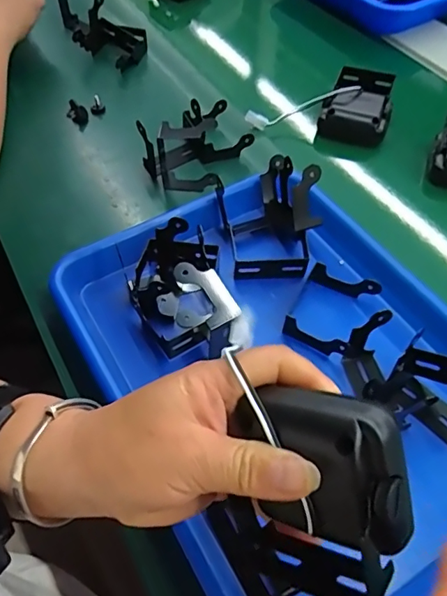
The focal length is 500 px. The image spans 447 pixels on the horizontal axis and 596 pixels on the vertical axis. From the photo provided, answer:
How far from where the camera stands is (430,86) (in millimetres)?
637

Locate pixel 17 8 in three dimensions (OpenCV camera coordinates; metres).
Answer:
(-0.227, -0.319, 0.531)

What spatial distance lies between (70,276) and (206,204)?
0.133m

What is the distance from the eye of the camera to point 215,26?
1233mm

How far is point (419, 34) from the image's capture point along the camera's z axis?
2.222 feet

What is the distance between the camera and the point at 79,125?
544 millimetres

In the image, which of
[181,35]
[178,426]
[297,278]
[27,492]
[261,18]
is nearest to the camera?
[178,426]

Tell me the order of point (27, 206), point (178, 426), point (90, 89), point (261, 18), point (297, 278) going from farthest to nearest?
point (261, 18) → point (90, 89) → point (27, 206) → point (297, 278) → point (178, 426)

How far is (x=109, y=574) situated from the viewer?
474mm

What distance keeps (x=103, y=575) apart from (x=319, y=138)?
50.3 centimetres

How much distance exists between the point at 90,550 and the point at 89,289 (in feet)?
0.851

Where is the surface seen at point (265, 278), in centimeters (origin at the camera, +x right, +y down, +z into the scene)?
(3.4, -1.7, 41.6)

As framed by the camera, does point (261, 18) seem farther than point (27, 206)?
Yes

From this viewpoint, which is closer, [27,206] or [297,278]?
[297,278]

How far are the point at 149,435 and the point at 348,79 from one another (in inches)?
19.87

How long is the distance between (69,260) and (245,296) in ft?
0.483

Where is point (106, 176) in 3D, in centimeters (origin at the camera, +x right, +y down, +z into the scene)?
(-11.9, -12.4, 49.8)

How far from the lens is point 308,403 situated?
21.4 centimetres

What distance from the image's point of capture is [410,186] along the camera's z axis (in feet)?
1.751

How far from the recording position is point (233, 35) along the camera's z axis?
128.1cm

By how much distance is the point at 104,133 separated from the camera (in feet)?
1.779

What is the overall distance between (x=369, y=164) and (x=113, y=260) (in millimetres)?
298
